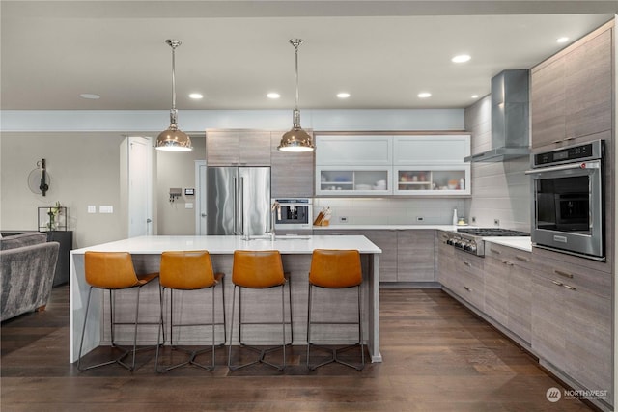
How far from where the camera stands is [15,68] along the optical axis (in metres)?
3.89

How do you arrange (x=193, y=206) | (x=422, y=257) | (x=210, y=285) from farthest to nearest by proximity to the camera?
(x=193, y=206) > (x=422, y=257) > (x=210, y=285)

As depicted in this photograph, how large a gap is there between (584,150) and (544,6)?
0.91 m

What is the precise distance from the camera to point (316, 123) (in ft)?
18.7

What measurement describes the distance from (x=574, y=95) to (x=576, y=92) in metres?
0.03

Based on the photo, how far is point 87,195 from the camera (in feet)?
19.9

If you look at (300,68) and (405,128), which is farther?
(405,128)

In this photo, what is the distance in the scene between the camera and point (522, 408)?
2307 millimetres

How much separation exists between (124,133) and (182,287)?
3856 mm

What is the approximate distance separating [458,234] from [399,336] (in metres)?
1.59

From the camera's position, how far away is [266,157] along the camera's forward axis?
5.49 meters

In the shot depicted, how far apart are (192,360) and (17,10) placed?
2.55m

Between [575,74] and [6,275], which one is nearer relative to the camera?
[575,74]

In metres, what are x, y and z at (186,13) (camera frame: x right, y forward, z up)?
(-0.68, 2.12, 1.08)

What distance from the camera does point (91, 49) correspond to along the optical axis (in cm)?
345

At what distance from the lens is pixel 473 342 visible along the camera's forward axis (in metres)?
3.37

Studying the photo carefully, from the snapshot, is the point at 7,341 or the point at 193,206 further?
the point at 193,206

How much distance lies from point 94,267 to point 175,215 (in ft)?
16.2

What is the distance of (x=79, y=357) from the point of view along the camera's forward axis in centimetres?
289

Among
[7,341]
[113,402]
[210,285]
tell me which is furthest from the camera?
[7,341]

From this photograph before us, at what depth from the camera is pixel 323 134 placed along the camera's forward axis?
5.58 m

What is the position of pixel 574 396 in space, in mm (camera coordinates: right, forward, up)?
(1707, 2438, -1225)

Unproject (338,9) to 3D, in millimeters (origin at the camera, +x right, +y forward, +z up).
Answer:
(162, 2088, 1087)
